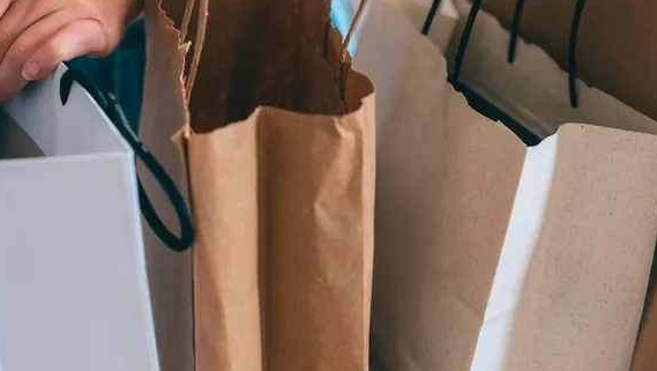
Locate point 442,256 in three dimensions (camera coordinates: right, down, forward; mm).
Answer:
(59, 37, 606)

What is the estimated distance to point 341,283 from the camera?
0.51 metres

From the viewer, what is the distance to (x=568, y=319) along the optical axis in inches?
23.9

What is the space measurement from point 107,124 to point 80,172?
0.13 feet

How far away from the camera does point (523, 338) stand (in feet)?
1.98

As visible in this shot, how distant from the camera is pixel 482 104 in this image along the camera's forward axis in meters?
0.64

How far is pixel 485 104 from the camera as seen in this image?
25.4 inches

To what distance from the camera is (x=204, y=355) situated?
0.50 meters

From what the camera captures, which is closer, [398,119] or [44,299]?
[44,299]

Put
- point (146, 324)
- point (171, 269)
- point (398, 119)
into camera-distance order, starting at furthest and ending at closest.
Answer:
point (398, 119) > point (171, 269) > point (146, 324)

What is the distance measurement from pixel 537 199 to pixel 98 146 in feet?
0.74

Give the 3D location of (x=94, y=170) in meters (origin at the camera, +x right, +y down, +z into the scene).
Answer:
(-0.09, -0.01, 0.42)

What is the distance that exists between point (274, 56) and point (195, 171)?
7.4 inches

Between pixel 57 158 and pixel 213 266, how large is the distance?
99 millimetres

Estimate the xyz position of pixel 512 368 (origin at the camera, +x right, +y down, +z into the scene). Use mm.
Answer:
(95, 96, 606)

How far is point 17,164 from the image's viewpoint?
416 millimetres

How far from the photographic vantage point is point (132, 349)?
448mm

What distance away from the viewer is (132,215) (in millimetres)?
423

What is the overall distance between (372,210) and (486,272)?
0.29ft

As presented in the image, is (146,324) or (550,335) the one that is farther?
(550,335)

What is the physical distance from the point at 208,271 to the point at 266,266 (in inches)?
1.5

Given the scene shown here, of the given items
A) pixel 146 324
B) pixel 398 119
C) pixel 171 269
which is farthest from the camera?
pixel 398 119
